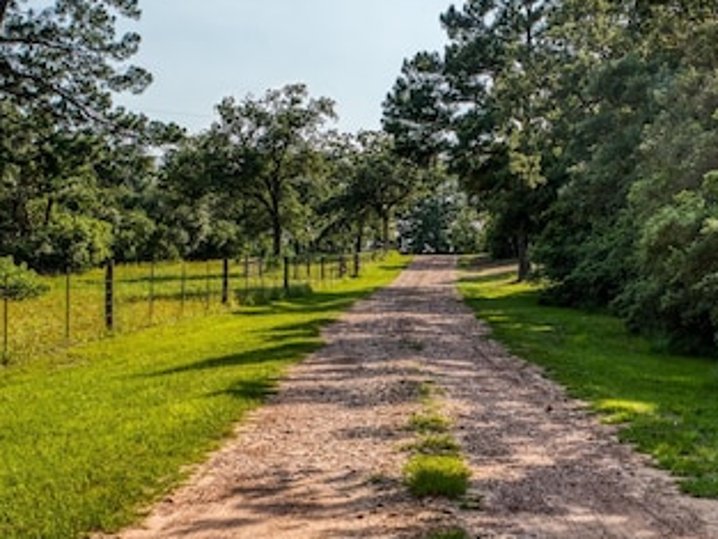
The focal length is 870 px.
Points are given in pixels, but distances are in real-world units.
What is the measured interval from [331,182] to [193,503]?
227 feet

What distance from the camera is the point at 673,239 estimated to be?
53.2 ft

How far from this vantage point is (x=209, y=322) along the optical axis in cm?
2316

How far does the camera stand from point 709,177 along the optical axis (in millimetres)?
16448

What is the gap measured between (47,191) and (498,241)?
27390 mm

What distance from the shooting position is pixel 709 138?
61.4 ft

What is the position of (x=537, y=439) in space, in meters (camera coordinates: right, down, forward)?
(1.83, 1.74, 8.74)

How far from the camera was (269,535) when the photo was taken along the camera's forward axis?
577 cm

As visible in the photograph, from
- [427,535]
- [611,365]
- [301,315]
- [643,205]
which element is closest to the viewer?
[427,535]

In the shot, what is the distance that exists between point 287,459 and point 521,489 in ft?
7.39

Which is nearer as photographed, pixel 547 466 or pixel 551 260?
pixel 547 466

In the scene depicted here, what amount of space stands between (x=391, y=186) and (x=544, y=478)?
236 feet

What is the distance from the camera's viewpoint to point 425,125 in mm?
52502

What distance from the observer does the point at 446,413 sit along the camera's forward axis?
9.98m

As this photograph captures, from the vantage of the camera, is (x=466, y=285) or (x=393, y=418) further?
(x=466, y=285)

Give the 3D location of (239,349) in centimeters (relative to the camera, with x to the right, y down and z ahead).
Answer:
(-222, 153, 1672)

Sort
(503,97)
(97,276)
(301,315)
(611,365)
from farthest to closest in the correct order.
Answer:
(97,276) → (503,97) → (301,315) → (611,365)

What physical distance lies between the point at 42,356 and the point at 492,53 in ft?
131

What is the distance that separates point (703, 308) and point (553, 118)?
1909 centimetres

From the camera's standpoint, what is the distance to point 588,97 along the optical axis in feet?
93.7

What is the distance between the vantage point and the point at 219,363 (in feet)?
48.4

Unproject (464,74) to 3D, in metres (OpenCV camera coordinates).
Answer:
(6.35, -11.56, 51.77)

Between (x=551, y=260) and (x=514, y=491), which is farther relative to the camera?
(x=551, y=260)
